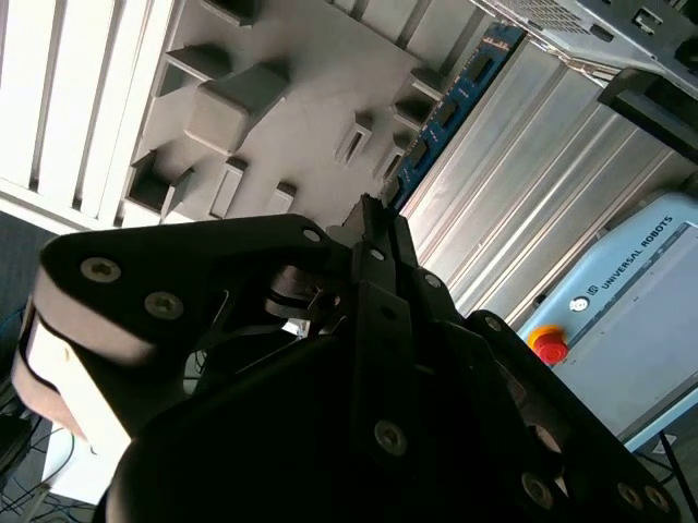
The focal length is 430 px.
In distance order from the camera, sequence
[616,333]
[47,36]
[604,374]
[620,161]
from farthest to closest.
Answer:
[604,374] > [616,333] > [620,161] > [47,36]

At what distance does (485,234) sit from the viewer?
1.330ft

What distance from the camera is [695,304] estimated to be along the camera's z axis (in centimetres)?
41.1

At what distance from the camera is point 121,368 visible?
0.073m

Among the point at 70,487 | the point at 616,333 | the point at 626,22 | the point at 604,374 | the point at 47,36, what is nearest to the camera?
the point at 626,22

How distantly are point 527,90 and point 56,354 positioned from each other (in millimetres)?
357

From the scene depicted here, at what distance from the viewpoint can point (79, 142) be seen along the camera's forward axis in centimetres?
37.3

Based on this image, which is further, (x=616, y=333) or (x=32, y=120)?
(x=616, y=333)

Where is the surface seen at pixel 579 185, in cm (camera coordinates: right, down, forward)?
(20.4, -6.4, 37.7)

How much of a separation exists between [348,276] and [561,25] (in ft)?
0.612

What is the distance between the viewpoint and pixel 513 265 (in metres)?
0.421

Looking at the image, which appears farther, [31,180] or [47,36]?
[31,180]

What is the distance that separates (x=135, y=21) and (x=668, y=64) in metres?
0.340

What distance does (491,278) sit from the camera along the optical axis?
16.93 inches

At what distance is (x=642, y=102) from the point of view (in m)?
0.208

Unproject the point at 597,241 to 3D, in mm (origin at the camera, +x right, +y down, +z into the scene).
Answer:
(220, -15, 378)

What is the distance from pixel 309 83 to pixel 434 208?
153 mm

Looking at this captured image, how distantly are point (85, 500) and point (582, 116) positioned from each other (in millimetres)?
2416

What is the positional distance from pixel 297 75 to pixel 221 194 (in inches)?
4.72

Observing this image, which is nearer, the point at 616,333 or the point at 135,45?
the point at 135,45

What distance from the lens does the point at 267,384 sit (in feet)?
0.241

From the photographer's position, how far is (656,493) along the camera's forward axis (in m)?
0.085

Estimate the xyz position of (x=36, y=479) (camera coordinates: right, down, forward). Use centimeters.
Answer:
(-144.8, 103.4, 199.0)
